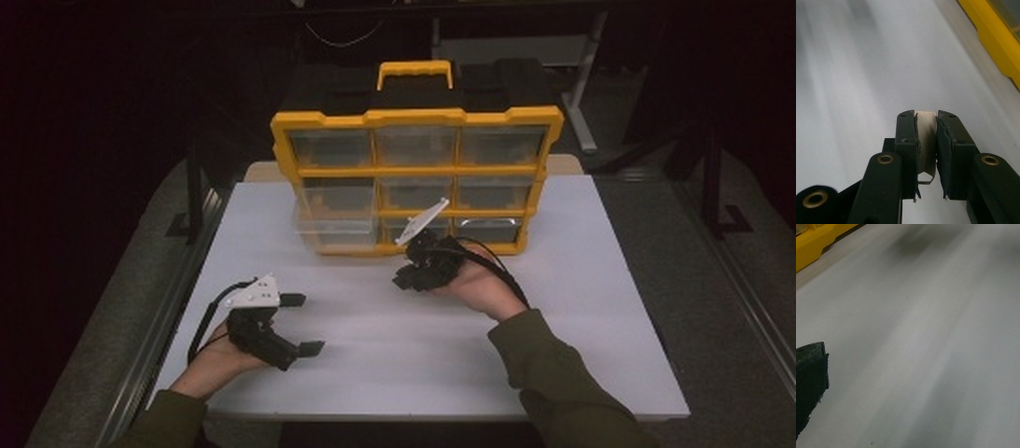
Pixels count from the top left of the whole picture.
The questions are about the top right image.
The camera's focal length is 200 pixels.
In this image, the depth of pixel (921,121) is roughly 3.7 inches.
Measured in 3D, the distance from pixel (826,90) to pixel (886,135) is 3.1 inches.
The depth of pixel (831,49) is 8.8 inches.
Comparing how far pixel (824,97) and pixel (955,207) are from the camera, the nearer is pixel (955,207).
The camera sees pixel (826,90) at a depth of 8.0 inches.
